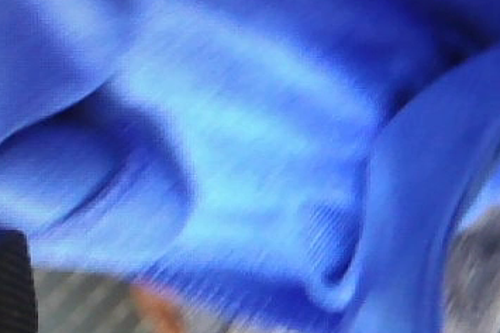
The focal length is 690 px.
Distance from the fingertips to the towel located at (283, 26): two inches.
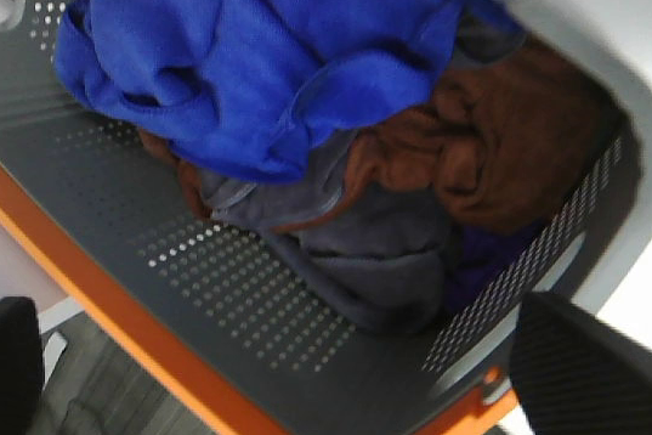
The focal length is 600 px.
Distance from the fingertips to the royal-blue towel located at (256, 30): eleven inches.
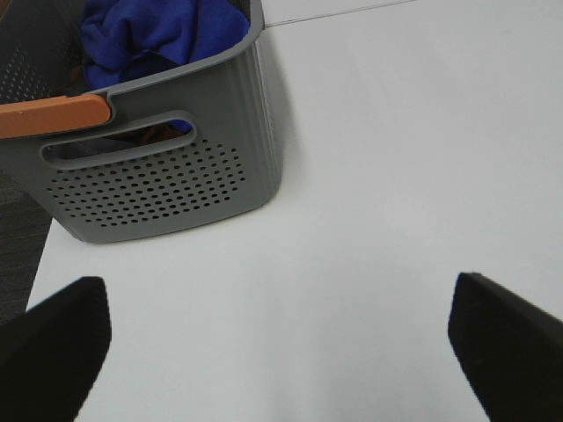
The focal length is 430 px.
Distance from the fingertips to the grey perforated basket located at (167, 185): eleven inches.
